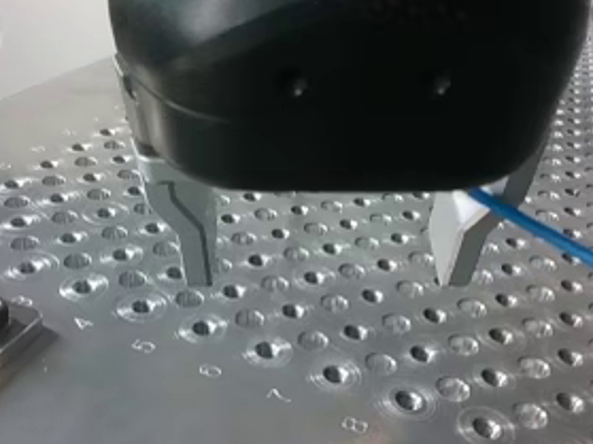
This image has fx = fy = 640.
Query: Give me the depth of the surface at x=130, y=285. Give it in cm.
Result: 19.7 cm
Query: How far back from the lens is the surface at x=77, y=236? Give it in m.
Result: 0.217 m
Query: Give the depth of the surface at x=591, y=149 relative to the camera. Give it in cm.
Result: 33.7 cm
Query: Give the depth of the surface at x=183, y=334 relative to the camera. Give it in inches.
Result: 7.1 in
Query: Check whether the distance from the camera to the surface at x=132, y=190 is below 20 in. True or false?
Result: true
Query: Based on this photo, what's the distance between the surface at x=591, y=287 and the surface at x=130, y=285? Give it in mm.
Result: 155 mm
